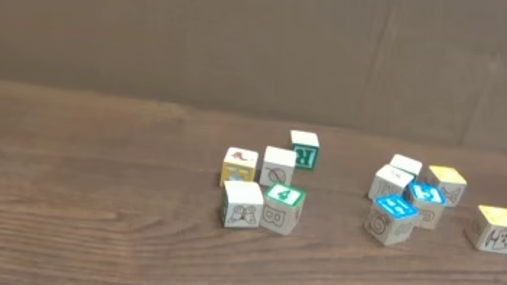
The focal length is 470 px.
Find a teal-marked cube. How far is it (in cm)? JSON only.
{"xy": [304, 139], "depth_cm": 50.5}
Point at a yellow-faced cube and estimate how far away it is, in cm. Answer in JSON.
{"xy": [493, 230], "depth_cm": 41.4}
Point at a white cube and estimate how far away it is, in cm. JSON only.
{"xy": [243, 203], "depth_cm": 39.1}
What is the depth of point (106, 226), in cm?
38.3
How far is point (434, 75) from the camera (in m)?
0.59
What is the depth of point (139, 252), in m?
0.36
